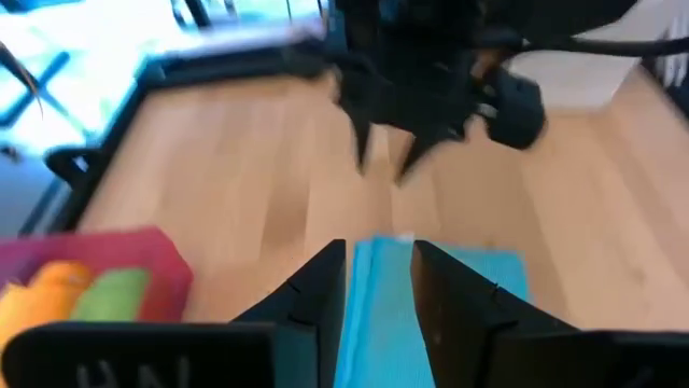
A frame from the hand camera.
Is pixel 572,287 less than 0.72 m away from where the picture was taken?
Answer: Yep.
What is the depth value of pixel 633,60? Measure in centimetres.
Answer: 37 cm.
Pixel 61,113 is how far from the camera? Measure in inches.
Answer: 84 in.
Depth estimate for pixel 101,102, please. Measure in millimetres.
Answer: 2156 mm.
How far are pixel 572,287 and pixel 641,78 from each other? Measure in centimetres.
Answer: 32 cm.
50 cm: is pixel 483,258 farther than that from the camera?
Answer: Nope.
